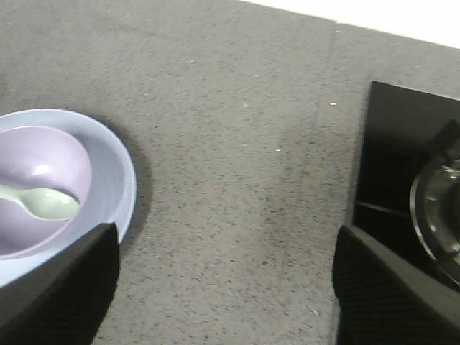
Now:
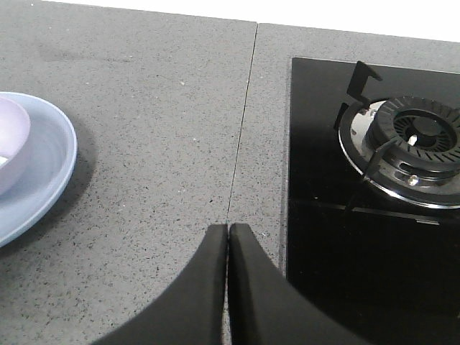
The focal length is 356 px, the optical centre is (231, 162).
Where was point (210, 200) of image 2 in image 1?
[264, 262]
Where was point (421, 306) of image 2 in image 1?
out of view
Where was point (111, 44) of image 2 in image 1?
[173, 42]
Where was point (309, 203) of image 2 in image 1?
hidden
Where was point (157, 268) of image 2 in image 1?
[206, 336]
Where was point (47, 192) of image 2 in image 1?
hidden
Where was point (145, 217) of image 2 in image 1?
[197, 274]
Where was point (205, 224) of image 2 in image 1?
[256, 291]
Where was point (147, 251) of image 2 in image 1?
[197, 315]
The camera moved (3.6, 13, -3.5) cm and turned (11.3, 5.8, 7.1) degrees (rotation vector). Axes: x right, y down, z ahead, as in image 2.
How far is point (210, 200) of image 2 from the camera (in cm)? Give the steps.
In image 1: (264, 262)
Lens distortion: small
Without the rotation = (264, 262) rotated by (-11.3, -5.8, -7.1) degrees = (247, 339)
Parallax in y = 339 - 200 = 139 px
Pixels from centre = 339 - 162 = 177 px
Depth = (focal length × move down - pixels from centre × move ahead) / parallax = (356 × 13 - 177 × (-3.5)) / 139 = (4628 - (-619.5)) / 139 = 5247.5 / 139 = 37.8 cm
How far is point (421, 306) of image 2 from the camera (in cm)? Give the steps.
In image 1: out of view, so can't triangulate
Depth ≈ 30.6 cm
